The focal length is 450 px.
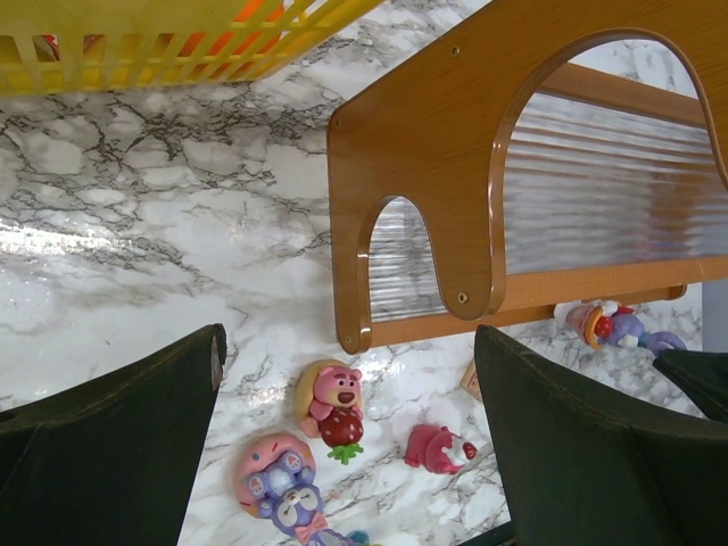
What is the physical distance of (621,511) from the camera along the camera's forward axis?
6.4 cm

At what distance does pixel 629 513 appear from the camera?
63mm

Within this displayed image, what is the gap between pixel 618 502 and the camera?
0.211ft

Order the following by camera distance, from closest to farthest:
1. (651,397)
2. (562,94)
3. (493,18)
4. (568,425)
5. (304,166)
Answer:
(568,425), (493,18), (562,94), (304,166), (651,397)

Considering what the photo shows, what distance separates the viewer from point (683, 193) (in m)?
0.598

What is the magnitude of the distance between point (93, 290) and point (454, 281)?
0.742 feet

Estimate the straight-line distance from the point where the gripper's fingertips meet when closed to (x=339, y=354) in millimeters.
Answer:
227

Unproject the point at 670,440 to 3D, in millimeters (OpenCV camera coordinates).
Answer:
(37, 20, 53)

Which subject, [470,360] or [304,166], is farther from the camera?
[470,360]

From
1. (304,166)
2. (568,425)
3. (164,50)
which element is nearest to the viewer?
(568,425)

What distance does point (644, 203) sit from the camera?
0.586 metres

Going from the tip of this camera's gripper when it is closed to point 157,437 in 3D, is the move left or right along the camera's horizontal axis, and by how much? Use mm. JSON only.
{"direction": "left", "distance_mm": 42}

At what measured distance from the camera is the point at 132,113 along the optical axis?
0.291 metres

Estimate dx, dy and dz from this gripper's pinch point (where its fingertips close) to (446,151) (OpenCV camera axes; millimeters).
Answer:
(48, -86, 86)

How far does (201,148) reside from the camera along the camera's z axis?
0.313 metres

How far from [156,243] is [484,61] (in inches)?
9.14

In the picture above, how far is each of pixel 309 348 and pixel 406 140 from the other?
18.0 cm

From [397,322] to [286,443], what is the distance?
12.7 centimetres

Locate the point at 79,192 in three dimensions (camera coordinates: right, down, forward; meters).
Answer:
(-0.181, -0.054, 0.278)

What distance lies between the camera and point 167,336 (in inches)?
12.02

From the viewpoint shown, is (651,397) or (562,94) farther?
(651,397)

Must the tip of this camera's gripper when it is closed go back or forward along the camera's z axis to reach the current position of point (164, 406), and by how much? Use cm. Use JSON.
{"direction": "back", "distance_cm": 4.4}

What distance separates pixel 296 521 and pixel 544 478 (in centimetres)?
26.3

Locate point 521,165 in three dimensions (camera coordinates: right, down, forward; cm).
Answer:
(16.4, -12.0, 47.1)

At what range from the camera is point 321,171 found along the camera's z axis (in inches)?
14.15

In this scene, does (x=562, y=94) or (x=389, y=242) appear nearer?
(x=562, y=94)

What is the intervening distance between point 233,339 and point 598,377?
1.495ft
